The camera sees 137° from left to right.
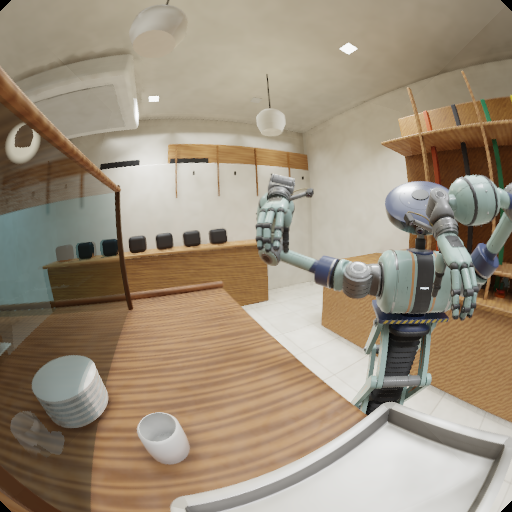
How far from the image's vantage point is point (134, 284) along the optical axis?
285.5 cm

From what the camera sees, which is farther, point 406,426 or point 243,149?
point 243,149

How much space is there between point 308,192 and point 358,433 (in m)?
0.602

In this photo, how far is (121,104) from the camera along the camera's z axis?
1.925 m

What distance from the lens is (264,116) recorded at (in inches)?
84.87

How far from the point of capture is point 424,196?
20.53 inches

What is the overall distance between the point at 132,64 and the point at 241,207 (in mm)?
3076

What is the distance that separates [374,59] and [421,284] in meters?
2.980

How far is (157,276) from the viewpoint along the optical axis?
117.90 inches

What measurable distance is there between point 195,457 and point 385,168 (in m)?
3.760

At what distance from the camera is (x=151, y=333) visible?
855 mm

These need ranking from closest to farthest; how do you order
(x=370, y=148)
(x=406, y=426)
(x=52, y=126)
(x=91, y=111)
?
(x=52, y=126) → (x=406, y=426) → (x=91, y=111) → (x=370, y=148)

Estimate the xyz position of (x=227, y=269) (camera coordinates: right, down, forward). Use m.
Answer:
(-0.464, 0.220, 3.448)

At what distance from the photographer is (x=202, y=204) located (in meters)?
3.689

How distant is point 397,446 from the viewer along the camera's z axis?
0.244 m

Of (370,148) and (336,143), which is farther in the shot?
(336,143)

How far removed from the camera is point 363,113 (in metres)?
2.836

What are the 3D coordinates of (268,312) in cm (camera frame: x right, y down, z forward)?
(20.2, 91.1, 335.7)

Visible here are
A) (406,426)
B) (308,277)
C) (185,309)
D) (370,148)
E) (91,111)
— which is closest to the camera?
(406,426)

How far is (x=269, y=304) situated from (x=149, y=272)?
6.829ft

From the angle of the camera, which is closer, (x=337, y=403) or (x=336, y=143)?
(x=337, y=403)

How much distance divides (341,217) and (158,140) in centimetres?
378.0

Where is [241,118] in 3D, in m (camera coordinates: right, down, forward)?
(-0.292, -2.770, 3.680)
